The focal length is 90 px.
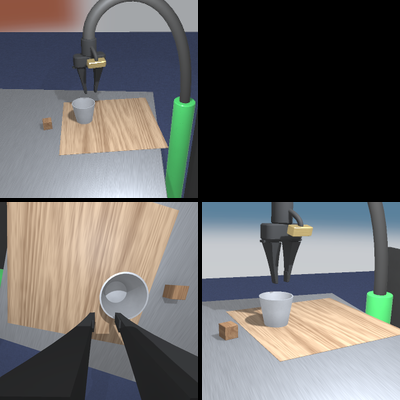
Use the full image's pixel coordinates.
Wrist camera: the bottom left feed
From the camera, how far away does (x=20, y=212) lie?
0.194 m

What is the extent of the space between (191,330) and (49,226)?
1.581 feet

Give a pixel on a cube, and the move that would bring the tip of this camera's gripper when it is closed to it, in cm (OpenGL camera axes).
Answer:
(175,291), offset (17.3, 4.8, -6.5)

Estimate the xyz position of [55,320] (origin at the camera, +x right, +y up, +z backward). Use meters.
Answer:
(-0.128, -0.057, -0.254)

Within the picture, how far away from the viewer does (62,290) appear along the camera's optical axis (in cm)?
23.5

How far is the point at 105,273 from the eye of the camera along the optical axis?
0.226 m

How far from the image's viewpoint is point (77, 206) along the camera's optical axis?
0.632ft

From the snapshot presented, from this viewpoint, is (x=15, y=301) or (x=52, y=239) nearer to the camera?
(x=52, y=239)

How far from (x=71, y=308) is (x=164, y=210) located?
32.4 cm

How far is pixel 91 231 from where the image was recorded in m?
0.204

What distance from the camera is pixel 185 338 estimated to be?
27.6 centimetres

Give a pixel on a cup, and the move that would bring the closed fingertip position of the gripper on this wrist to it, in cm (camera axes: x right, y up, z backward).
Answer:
(124, 295), offset (5.9, 4.2, -9.4)

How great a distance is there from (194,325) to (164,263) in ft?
0.707

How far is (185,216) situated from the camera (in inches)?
7.91

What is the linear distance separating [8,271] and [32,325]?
0.512 ft

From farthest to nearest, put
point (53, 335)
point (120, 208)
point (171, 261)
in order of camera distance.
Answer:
point (53, 335)
point (171, 261)
point (120, 208)

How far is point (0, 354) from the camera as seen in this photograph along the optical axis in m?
1.276

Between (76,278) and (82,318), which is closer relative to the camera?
(76,278)

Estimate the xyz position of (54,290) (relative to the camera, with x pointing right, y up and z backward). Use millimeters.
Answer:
(-119, 28, -235)
